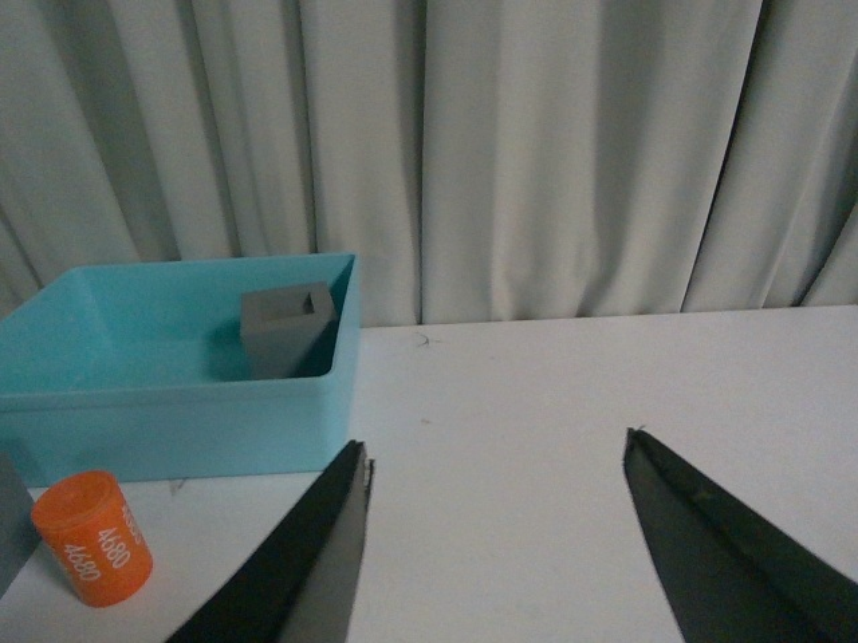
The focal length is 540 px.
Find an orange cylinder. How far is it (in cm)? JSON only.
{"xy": [82, 516], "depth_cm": 31.8}
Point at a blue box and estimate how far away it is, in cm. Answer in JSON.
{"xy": [156, 358], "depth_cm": 60.8}
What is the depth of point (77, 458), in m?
0.430
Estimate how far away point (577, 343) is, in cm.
61.5
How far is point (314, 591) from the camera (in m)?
0.070
